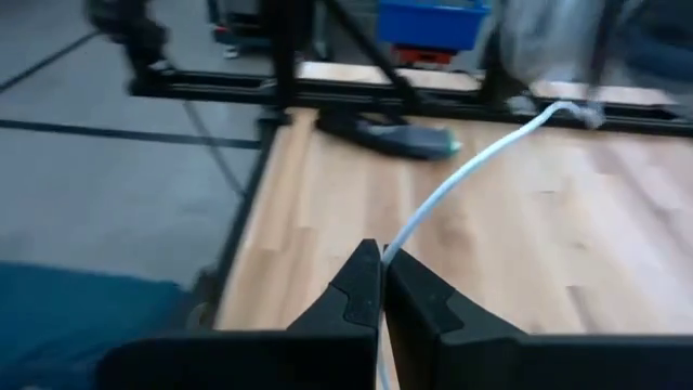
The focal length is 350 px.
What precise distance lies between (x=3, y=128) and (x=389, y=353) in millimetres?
2317

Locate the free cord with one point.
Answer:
[387,257]

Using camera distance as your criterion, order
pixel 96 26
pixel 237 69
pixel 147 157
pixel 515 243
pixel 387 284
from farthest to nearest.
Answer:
1. pixel 237 69
2. pixel 147 157
3. pixel 96 26
4. pixel 515 243
5. pixel 387 284

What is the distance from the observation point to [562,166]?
53.4 cm

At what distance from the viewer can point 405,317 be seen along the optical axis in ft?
0.251

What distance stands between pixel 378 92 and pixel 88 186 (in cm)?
145.7

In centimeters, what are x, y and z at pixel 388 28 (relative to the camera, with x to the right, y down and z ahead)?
(21.2, -89.4, 185.7)

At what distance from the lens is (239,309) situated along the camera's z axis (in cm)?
34.1

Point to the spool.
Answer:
(569, 108)

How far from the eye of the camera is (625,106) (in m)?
0.646

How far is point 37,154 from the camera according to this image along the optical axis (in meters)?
1.617

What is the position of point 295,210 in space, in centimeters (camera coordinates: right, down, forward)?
(-6.7, 1.7, 44.0)

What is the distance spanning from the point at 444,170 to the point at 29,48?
3138 millimetres

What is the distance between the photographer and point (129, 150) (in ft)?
5.483

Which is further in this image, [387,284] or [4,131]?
[4,131]

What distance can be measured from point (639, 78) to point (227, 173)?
2.031 m

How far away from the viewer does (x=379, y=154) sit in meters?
0.531

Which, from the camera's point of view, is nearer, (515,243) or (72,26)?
(515,243)

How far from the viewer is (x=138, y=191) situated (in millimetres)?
1482
